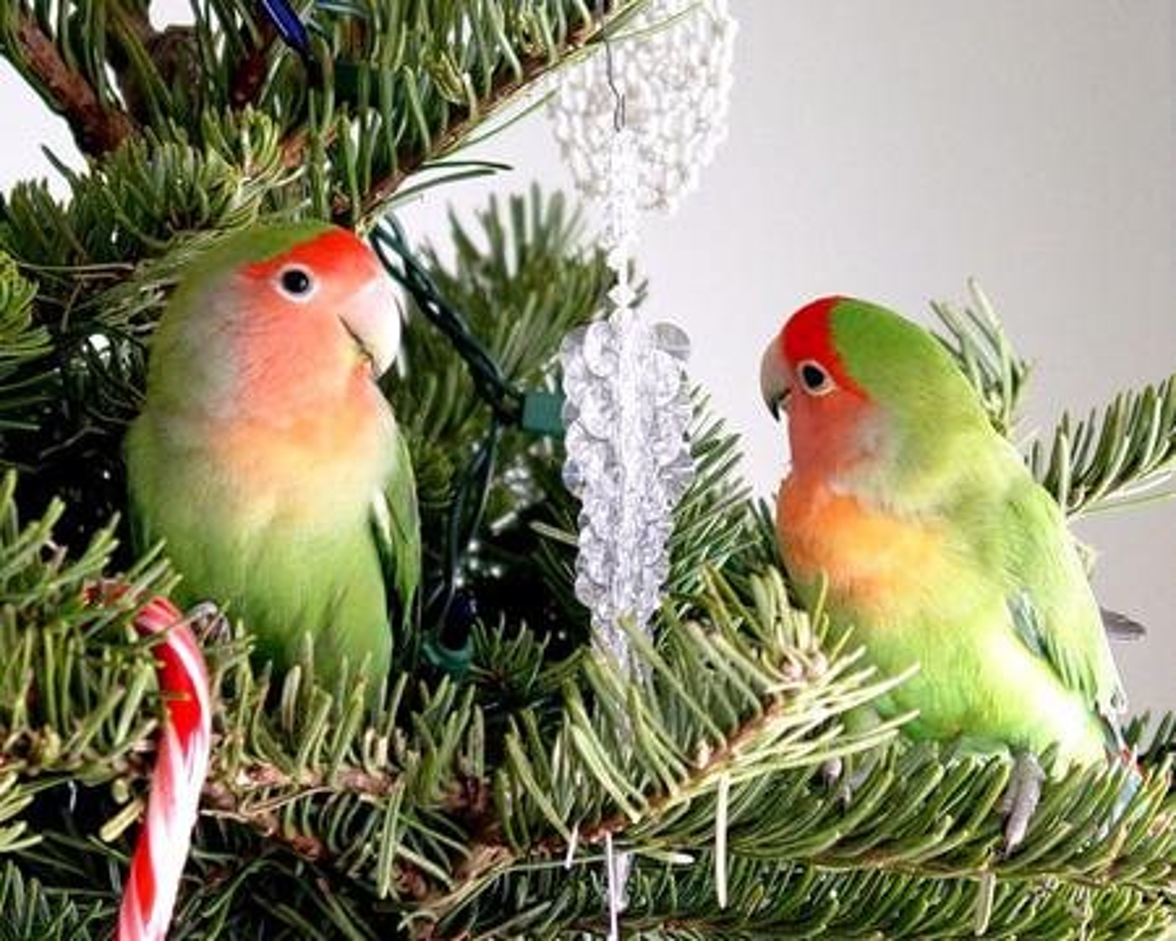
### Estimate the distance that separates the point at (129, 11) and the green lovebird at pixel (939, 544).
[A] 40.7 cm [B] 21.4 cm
[B] 21.4 cm

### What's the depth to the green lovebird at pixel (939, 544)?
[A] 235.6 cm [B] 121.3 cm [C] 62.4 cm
[C] 62.4 cm

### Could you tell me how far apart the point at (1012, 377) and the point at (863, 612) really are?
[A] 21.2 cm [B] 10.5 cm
[B] 10.5 cm

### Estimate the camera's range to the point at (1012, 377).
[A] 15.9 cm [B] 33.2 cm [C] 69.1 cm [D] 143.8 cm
[C] 69.1 cm

